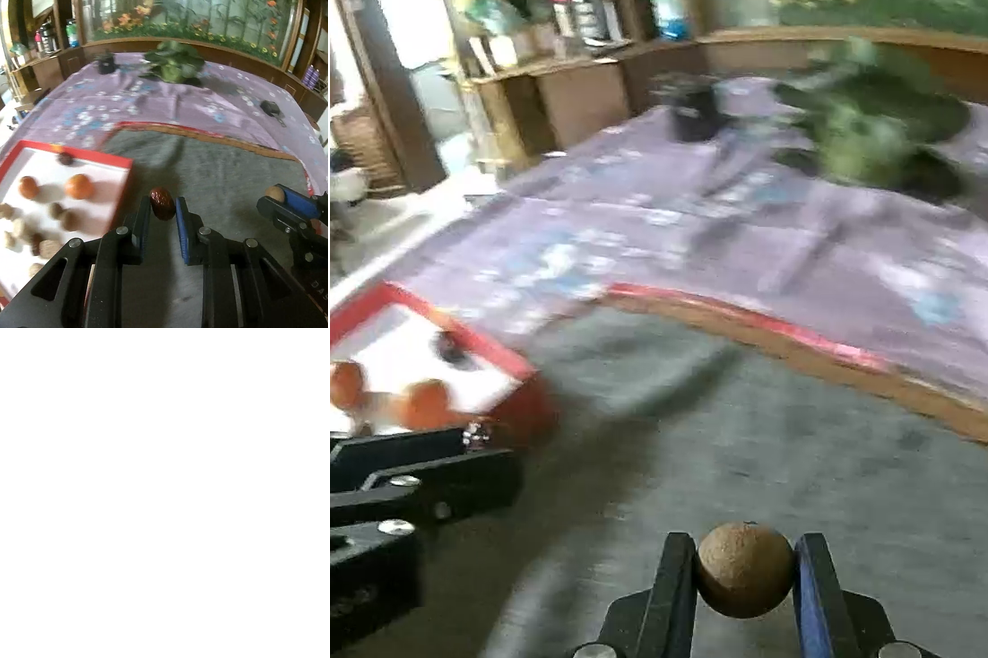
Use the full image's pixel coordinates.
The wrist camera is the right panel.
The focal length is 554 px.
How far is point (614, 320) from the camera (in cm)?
30.5
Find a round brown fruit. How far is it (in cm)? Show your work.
Pixel: (745, 571)
Opposite edges: (746, 522), (746, 619)
Apparent size = 619 - 522 = 97 px
Physical size ~ 2.0 cm
Distance from the camera = focal length * physical size / apparent size = 554 * 2.0 / 97 = 11.4 cm
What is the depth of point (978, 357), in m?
0.241
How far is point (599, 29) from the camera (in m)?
1.489
